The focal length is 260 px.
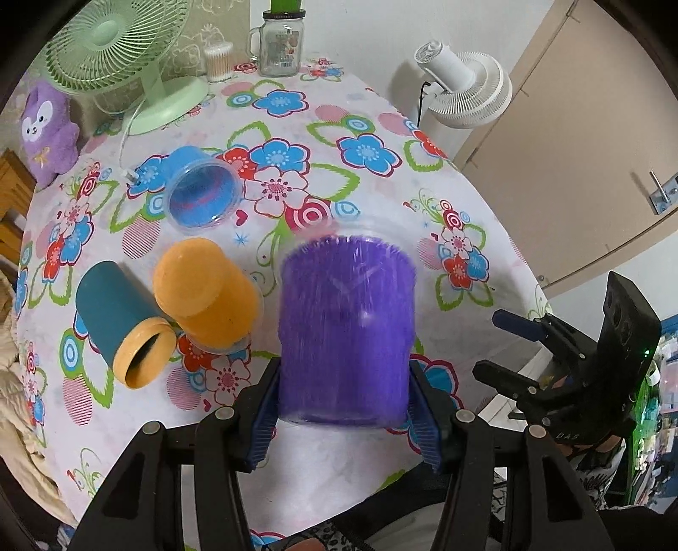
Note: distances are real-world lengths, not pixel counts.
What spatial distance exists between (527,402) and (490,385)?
1.31 inches

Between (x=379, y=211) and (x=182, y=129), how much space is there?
0.320 meters

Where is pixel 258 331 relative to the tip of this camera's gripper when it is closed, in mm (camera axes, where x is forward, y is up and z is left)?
(83, 5, 71)

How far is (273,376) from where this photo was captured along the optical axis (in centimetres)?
9.9

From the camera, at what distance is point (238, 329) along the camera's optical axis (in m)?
0.184

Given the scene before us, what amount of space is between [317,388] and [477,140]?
4.602 ft

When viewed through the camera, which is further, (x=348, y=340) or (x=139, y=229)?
(x=139, y=229)

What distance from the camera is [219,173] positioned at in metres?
0.218

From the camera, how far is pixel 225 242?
232mm

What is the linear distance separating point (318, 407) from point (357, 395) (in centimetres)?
1.4

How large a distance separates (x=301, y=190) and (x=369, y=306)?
0.730ft

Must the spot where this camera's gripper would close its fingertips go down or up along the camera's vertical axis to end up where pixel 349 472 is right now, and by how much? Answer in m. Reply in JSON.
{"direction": "down", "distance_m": 0.117}

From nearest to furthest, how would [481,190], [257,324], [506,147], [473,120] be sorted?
[257,324] < [473,120] < [506,147] < [481,190]

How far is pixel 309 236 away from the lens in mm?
247

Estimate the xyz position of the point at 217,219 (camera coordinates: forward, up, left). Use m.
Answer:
(0.237, 0.078, 0.127)

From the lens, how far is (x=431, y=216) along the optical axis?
28.1 cm

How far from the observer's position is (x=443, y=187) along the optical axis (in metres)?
0.302

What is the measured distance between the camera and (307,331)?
0.279 feet

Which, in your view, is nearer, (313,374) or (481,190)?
(313,374)

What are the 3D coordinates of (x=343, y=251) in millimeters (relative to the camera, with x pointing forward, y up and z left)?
(82, 14, -1)

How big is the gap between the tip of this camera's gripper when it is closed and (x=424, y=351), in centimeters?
12.8

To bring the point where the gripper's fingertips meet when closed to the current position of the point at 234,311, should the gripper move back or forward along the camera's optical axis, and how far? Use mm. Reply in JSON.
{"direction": "forward", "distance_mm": 36}

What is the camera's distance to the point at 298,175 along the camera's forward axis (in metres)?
0.270

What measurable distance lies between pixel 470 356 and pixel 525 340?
0.094 metres

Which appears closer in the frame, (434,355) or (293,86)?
(434,355)

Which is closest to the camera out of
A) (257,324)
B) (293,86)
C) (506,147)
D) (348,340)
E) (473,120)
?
(348,340)

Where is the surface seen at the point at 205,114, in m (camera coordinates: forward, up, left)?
(0.289, 0.280, 0.210)
